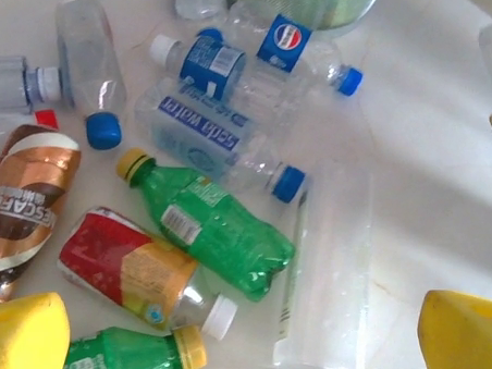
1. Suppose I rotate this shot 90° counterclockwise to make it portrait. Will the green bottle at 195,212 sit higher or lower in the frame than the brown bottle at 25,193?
higher
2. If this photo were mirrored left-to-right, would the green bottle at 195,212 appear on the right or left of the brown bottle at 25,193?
left
